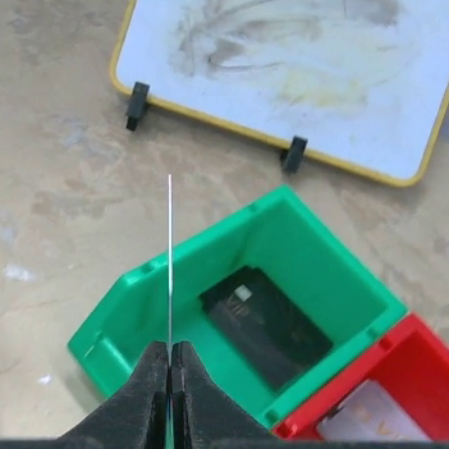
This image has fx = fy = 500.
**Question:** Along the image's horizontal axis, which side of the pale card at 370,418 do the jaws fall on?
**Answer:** left

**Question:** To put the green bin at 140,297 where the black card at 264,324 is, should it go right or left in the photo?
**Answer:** right

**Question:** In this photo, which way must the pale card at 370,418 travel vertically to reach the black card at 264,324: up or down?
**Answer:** up

